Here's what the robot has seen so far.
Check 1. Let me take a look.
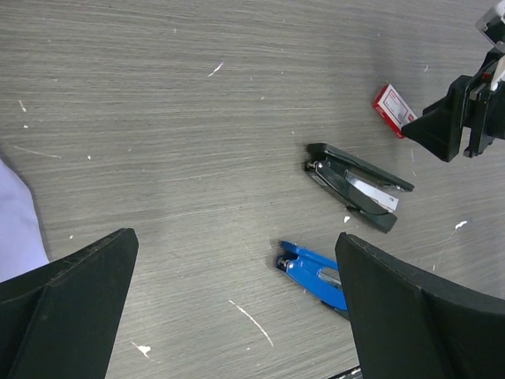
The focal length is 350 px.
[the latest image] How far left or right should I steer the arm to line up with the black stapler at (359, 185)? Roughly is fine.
right: 15 cm
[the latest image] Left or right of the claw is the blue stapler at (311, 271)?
right
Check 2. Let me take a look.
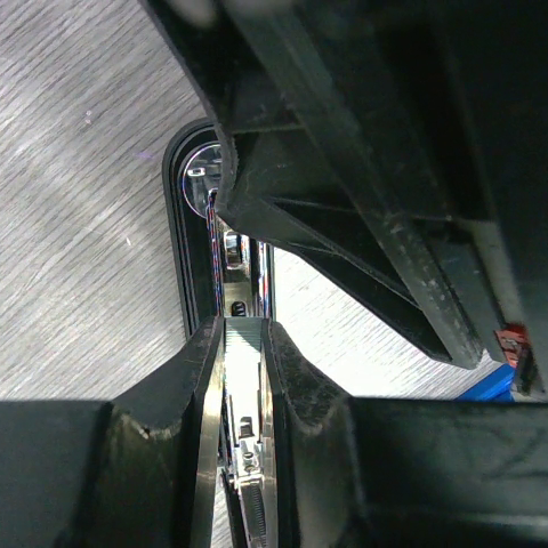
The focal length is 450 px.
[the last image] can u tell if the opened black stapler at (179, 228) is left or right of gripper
left
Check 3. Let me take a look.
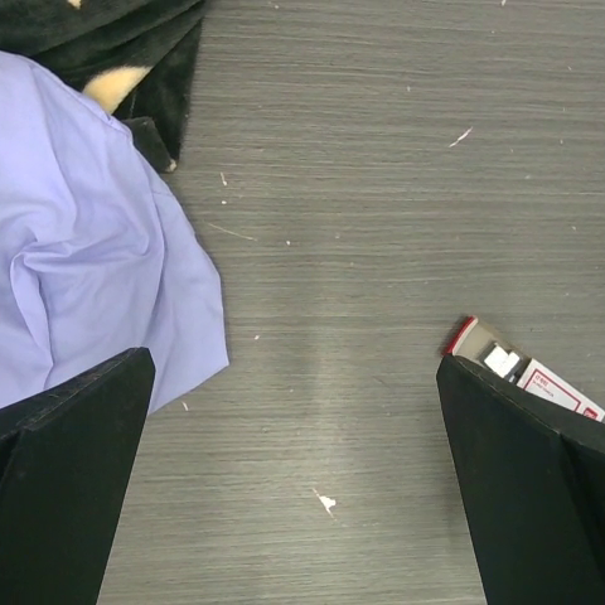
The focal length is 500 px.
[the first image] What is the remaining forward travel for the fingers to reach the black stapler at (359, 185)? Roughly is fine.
20 cm
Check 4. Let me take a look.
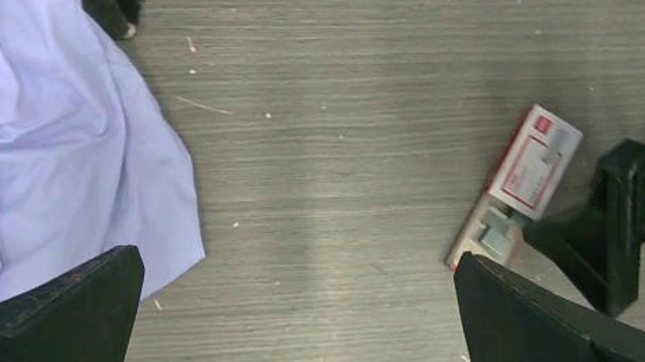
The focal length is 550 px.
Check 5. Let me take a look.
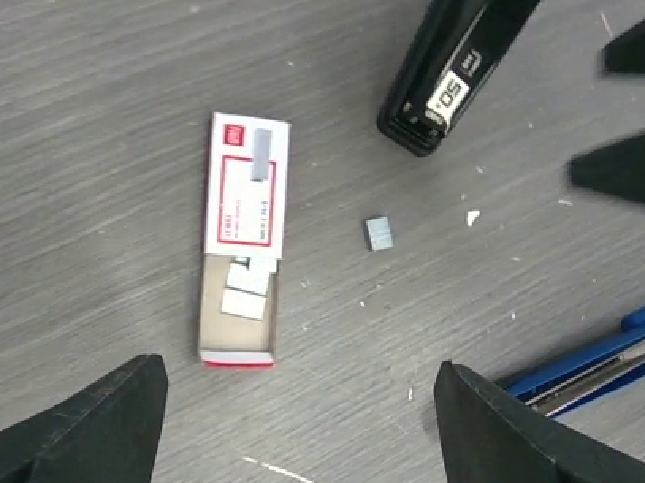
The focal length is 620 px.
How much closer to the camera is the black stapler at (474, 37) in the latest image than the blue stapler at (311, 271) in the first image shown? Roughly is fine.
10 cm
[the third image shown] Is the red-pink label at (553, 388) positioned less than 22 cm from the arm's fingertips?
no
